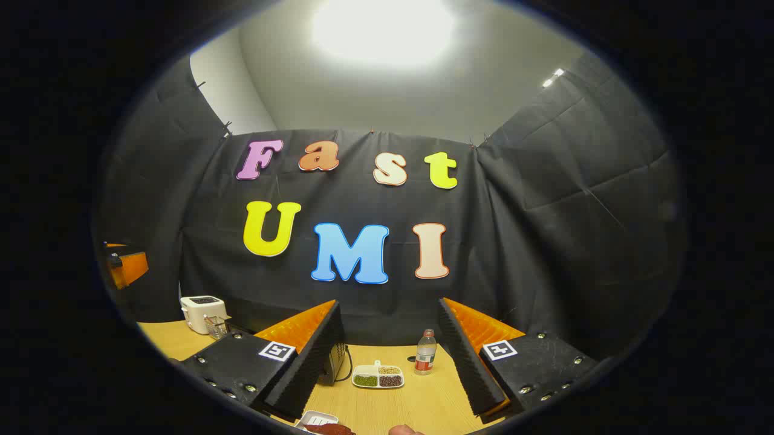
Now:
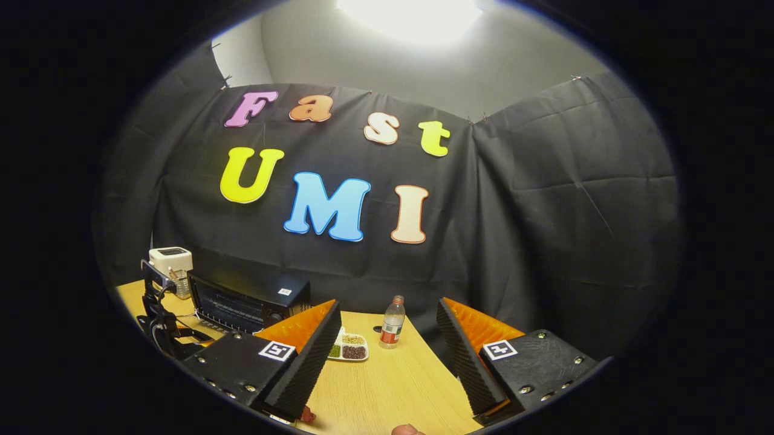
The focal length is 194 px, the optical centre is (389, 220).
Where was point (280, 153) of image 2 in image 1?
[297, 206]
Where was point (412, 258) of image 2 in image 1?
[438, 292]
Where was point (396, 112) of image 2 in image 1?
[401, 149]
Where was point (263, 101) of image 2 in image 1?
[270, 151]
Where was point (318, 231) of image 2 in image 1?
[344, 277]
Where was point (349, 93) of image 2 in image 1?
[352, 136]
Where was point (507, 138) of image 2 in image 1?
[511, 157]
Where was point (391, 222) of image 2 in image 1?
[413, 261]
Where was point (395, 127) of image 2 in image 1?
[403, 165]
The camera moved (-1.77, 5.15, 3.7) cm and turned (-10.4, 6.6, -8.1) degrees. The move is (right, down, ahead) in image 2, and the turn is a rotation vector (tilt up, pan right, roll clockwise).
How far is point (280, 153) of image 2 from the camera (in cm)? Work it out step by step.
Match in image 1: (297, 206)
Lens distortion: too large to triangulate
Depth by eye ≈ 80.0 cm
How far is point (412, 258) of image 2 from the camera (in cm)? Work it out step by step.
Match in image 1: (438, 292)
Lens distortion: too large to triangulate
Depth by eye ≈ 92.7 cm
